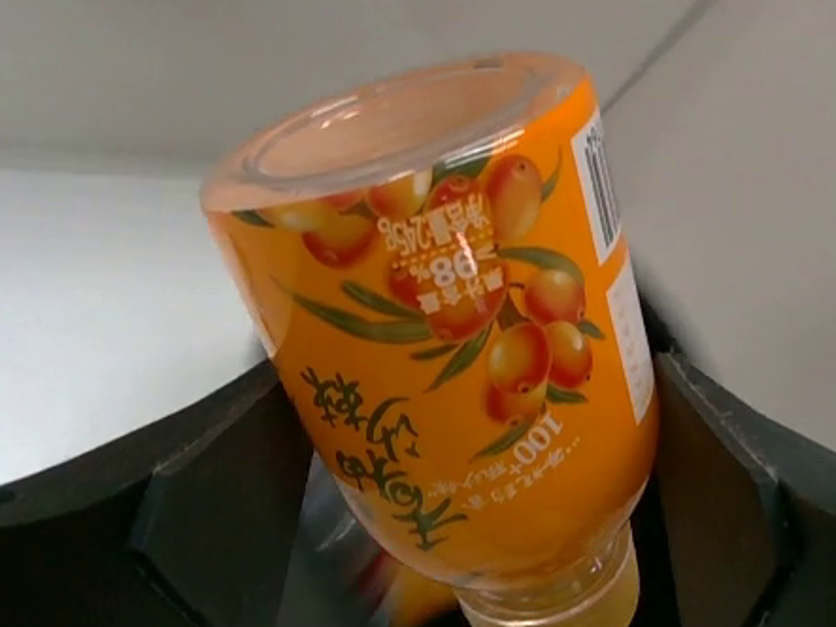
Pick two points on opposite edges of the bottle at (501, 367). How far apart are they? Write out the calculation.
True span ≈ 5.5 cm
Edge pixels: (298, 411), (643, 337)
Span in pixels = √((643 - 298)² + (411 - 337)²) = 353 px
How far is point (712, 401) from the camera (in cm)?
11.3
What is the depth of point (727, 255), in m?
0.69
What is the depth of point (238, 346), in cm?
56.8
